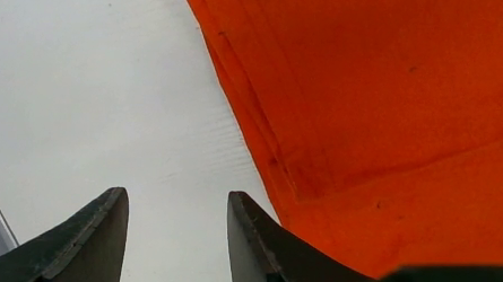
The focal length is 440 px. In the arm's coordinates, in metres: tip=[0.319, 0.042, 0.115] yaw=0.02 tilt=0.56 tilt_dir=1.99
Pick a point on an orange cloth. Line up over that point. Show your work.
Orange cloth: at (382, 27)
Going straight down, the gripper lands at: (228, 112)
Offset right in the picture ≈ 0.071 m
Offset up in the picture ≈ 0.049 m
Picture right, in the arm's axes = (cos(yaw), sin(yaw)) = (cos(0.02), sin(0.02)) = (1.000, 0.020)
Picture up, in the arm's axes = (-sin(yaw), cos(yaw)) = (-0.020, 1.000)
Move = offset right · picture right + offset up · picture up = 0.071 · (1.000, 0.020) + 0.049 · (-0.020, 1.000) = (0.070, 0.050) m
New position = tip + move = (0.319, 0.042) + (0.070, 0.050) = (0.389, 0.092) m
Distance to move = √(0.070² + 0.050²) = 0.086 m
Already lined up (within 0.02 m)? 0.086 ≥ 0.02, so no
